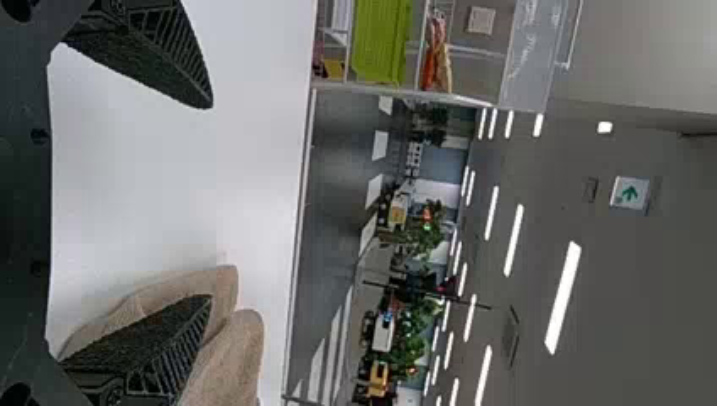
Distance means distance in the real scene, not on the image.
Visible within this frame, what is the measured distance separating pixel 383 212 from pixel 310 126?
6131 mm

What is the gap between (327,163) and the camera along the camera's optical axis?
3.84 metres

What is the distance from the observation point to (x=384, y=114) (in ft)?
24.28

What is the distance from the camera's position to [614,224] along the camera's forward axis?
10.580 feet

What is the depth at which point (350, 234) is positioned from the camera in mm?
5741

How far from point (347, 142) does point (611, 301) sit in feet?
10.45

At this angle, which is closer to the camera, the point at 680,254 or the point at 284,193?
the point at 284,193

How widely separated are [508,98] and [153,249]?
5.113 feet

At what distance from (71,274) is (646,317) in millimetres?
3406

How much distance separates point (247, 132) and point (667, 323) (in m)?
3.11

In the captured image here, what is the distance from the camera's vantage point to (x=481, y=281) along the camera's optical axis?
28.266ft

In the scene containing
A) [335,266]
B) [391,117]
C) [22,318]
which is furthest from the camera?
[391,117]

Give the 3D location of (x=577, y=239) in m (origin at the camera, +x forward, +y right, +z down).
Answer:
(3.949, 2.374, 0.412)

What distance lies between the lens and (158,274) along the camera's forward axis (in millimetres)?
311

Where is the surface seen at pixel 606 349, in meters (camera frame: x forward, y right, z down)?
(3.081, 2.103, 1.258)

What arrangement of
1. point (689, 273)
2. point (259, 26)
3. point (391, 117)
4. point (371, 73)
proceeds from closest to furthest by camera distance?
point (259, 26)
point (371, 73)
point (689, 273)
point (391, 117)

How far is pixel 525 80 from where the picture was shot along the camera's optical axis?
1.52 meters

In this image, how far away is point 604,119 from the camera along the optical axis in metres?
2.39

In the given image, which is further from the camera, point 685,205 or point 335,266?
point 335,266

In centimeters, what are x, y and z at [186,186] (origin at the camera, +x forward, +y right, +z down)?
(33.1, -15.6, -1.3)

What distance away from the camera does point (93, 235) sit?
0.24 metres

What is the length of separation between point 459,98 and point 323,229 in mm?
2962

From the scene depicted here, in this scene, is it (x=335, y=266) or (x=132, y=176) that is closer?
(x=132, y=176)
